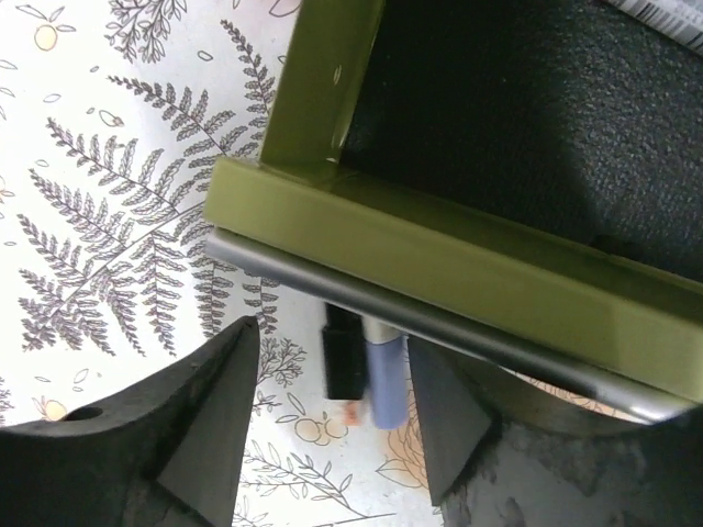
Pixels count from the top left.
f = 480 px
point (620, 186) or point (46, 171) nearer camera: Point (620, 186)
point (19, 345) z-depth: 182 millimetres
lens-to-point (313, 304) distance: 158 millimetres
depth at point (367, 175): 127 millimetres
distance camera to point (438, 250): 72 millimetres
point (253, 448) distance to camera: 174 millimetres
